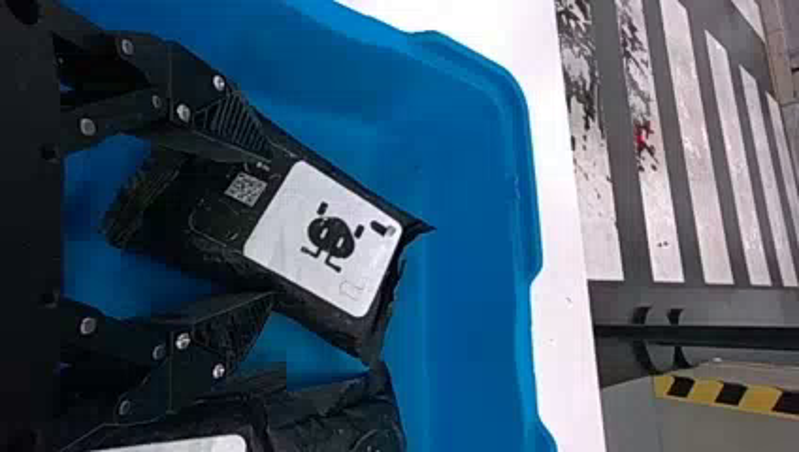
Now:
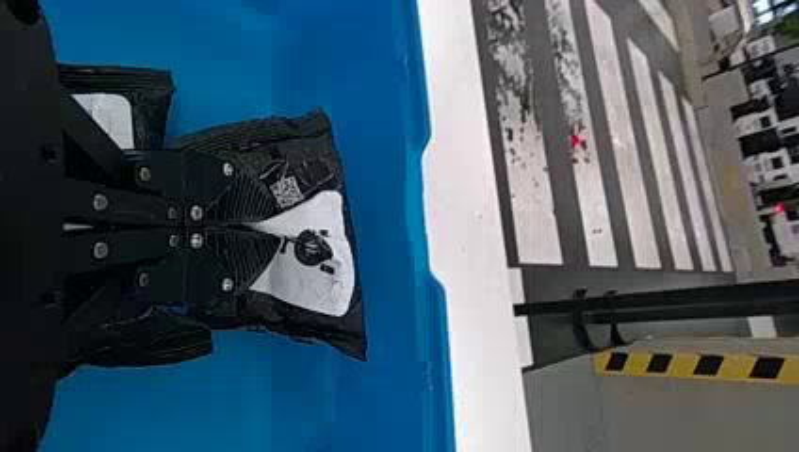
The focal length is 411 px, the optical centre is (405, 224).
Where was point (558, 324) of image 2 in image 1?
[618, 345]
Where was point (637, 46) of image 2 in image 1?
[716, 38]
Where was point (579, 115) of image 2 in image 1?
[647, 119]
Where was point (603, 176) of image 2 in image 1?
[672, 183]
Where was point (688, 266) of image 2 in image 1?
[765, 282]
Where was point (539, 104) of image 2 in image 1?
[605, 109]
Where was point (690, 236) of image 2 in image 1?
[769, 248]
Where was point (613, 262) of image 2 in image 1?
[679, 278]
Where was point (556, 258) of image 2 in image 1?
[618, 274]
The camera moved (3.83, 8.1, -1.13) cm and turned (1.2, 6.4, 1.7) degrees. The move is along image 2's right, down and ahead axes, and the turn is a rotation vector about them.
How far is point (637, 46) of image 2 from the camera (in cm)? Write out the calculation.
Match in image 1: (716, 38)
Lens distortion: small
Without the rotation = (716, 38) rotated by (-1.2, -6.4, -1.7) degrees = (642, 53)
Shift in y = 53 - 46 = 7 px, too small to triangulate
Depth by eye ≈ 389.4 cm
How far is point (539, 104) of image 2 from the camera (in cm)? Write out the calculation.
Match in image 1: (605, 109)
Lens distortion: small
Without the rotation = (605, 109) rotated by (-1.2, -6.4, -1.7) degrees = (547, 118)
Shift in y = 118 - 104 = 14 px
Pixels from centre = 118 - 224 = -106 px
Depth = (focal length × move down - pixels from centre × move ahead) / shift = (411 × 8.1 - (-106) × (-1.13)) / 14 = (3329.1 - 119.78) / 14 = 3209.32 / 14 = 229.2 cm
